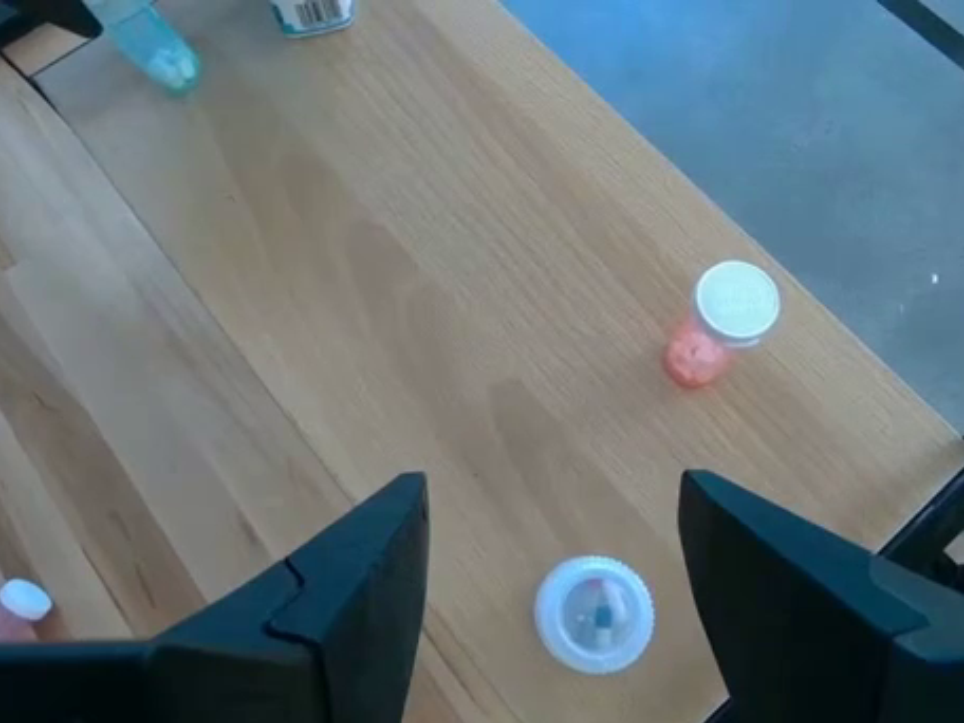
Across and up/down, how far is the pink bottle near column 736, row 305 from where the TCP is pointing (centimeters)? Round it.
6 cm to the right, 0 cm up
Would the pink bottle near column 736, row 305 remain out ahead of the end effector after it moves 16 cm forward? (Y/N)
N
